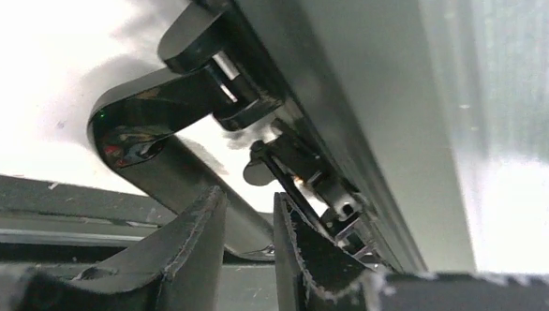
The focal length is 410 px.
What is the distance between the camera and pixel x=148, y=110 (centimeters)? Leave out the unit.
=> 12.3
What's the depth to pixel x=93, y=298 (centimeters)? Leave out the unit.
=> 4.2
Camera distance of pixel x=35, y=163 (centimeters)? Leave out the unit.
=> 13.7
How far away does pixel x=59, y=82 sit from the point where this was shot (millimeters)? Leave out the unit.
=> 128
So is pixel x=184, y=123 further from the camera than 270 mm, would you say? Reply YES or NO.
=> NO
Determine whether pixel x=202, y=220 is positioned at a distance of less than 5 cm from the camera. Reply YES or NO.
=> NO
